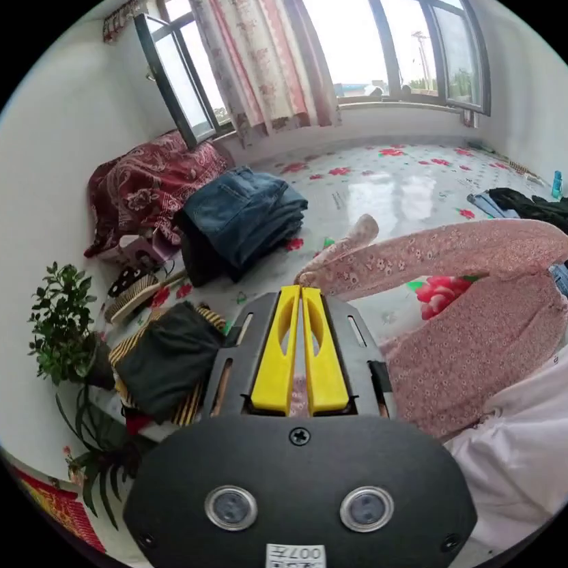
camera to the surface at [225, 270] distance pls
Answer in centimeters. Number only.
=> 61.3
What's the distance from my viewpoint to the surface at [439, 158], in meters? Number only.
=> 0.912
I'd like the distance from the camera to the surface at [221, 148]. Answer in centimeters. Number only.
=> 143.3
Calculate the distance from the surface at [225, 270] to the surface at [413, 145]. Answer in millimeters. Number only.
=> 1777
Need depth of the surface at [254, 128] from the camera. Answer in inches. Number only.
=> 51.1
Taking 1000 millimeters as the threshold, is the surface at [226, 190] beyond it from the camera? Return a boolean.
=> false
